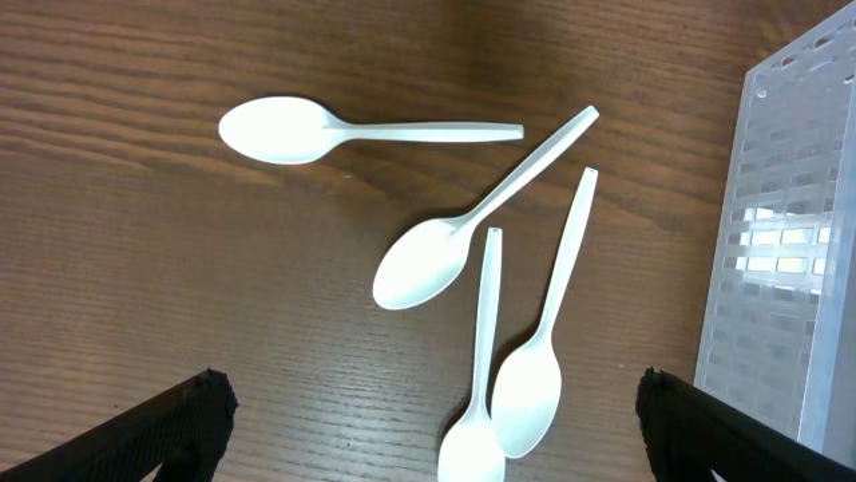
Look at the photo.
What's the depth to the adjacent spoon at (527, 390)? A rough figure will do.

Somewhere near 25 centimeters.

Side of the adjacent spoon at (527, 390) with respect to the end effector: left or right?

Right, that's it.

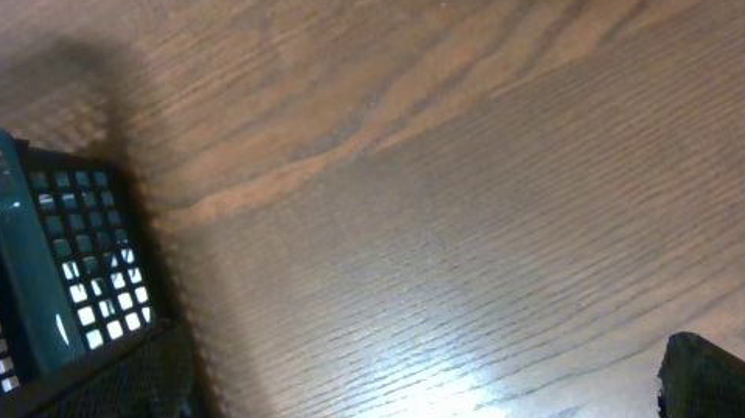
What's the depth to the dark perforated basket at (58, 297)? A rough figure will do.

Somewhere near 24 centimeters.

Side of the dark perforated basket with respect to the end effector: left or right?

Left, that's it.

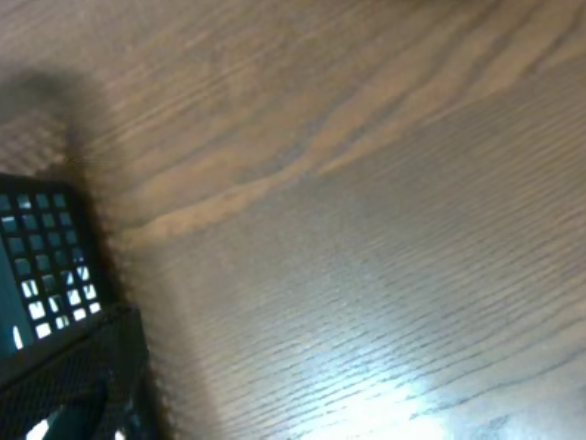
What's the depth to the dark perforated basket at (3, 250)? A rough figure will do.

Somewhere near 24 centimeters.

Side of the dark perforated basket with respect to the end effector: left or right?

Left, that's it.

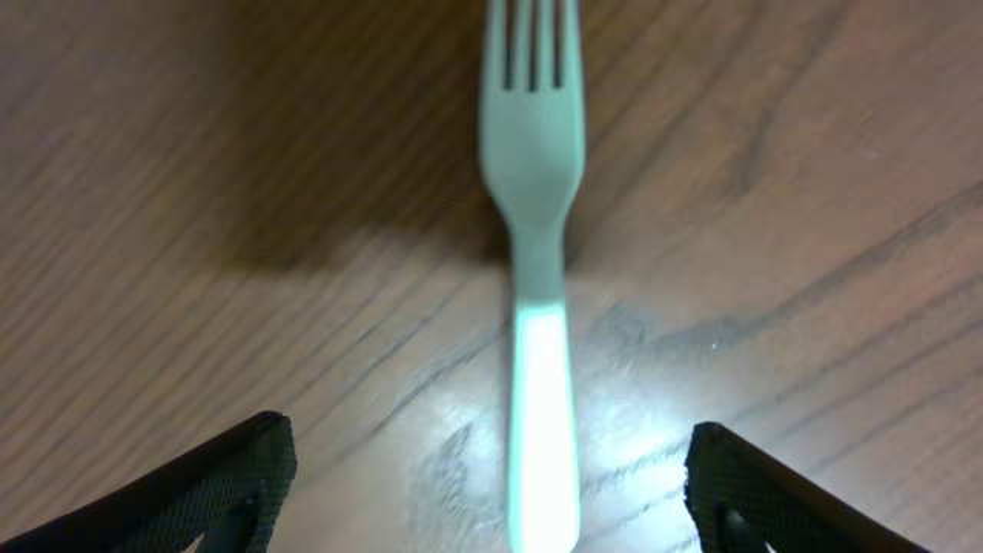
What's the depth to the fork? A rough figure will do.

Somewhere near 13 centimeters.

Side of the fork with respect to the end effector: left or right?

Right, that's it.

